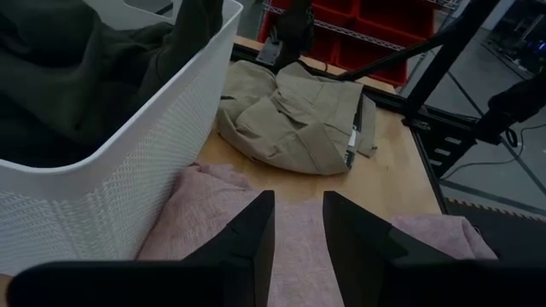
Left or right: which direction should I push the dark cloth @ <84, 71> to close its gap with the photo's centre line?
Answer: Right
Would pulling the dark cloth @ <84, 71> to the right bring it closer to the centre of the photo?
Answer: Yes
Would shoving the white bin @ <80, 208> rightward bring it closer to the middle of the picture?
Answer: Yes
